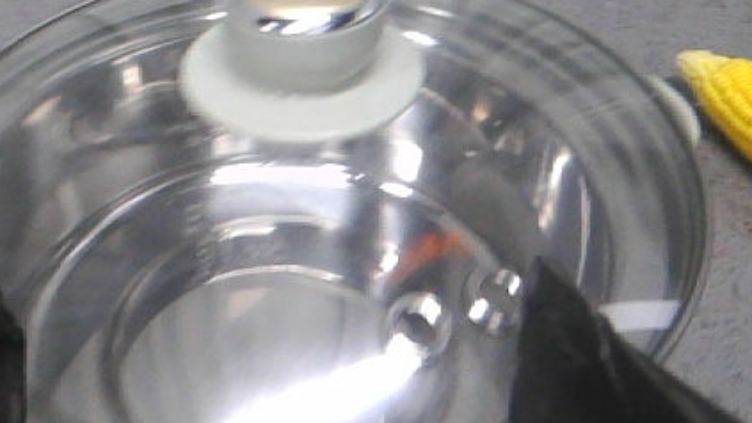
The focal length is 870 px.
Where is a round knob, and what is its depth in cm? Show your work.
Pixel: (306, 6)
Edges: (226, 20), (383, 20)
Apparent span = 383 − 226 = 157 px
True span ≈ 4.1 cm
Distance from the camera = focal length × true span ÷ apparent span = 870 × 4.1 ÷ 157 = 22.7 cm
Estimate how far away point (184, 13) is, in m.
0.34
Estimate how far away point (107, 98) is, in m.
0.31
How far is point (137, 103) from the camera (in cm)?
31.7
